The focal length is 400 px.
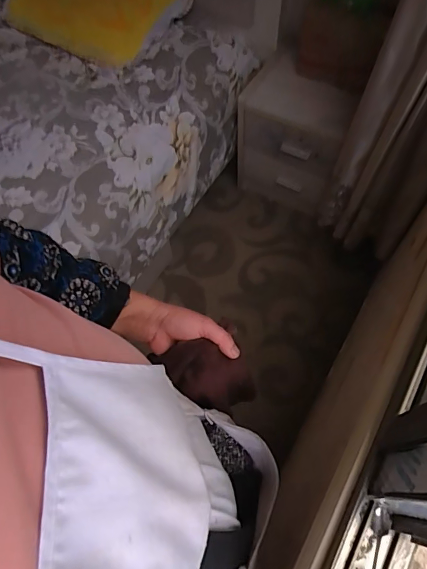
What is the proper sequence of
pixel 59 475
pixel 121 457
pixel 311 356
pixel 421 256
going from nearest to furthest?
pixel 59 475 → pixel 121 457 → pixel 421 256 → pixel 311 356

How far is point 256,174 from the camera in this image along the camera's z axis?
1.534 metres

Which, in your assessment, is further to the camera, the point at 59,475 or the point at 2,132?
the point at 2,132

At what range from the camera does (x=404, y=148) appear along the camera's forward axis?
1.052 meters

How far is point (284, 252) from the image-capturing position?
5.019ft

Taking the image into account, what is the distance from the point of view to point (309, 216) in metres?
1.595

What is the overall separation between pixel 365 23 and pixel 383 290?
79.9 cm

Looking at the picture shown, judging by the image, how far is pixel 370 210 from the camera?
4.050 feet

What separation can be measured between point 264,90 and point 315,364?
0.952 metres

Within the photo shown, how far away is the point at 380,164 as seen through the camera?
112.4 cm

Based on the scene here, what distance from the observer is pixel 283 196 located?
156.7cm

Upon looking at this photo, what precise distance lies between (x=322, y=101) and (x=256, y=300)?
0.704 metres

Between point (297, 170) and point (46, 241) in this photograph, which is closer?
point (46, 241)

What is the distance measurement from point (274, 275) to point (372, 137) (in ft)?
1.932

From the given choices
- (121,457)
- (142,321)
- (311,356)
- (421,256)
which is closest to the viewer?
(121,457)

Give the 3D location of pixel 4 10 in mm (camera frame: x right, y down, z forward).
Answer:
(-869, -1142, 1658)

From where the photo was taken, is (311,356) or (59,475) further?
(311,356)

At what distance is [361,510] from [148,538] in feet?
0.809

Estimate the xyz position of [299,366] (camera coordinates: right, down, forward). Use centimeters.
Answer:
(29.0, 27.7, 135.1)

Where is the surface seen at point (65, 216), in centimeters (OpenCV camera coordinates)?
(-43.1, -20.0, 115.9)

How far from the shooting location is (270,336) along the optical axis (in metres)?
1.404

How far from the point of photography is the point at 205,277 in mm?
1594

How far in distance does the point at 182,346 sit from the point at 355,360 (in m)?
0.943
